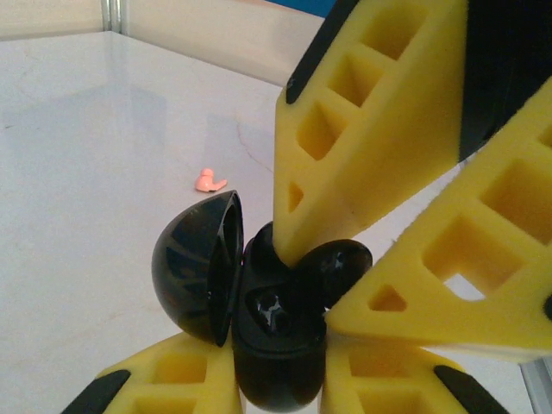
Please give distance of the pale pink earbud seen at (x=207, y=179) from the black round charging case seen at (x=276, y=345).
Answer:
Looks like 26 centimeters.
How far is the pale pink earbud seen at (x=207, y=179) from me, looking through this camera?
Answer:
About 31 centimeters from the camera.
So how far away from us is the surface at (x=59, y=86) in this picture?
Answer:
About 43 centimeters from the camera.
Tell me the distance from the viewpoint to the black round charging case seen at (x=276, y=345).
Answer:
It's 7 centimeters away.
Under 5 centimeters from the camera, the surface at (x=316, y=270)? (Y/N)
Answer:
N
Let me know the depth of the surface at (x=461, y=49).
Answer:
Looks like 7 centimeters.
So how far is the surface at (x=97, y=101) from the surface at (x=45, y=94)?
Answer:
Around 6 centimeters, point to point.
Guess how far the surface at (x=486, y=64) is from the lens.
Answer:
8 centimeters.
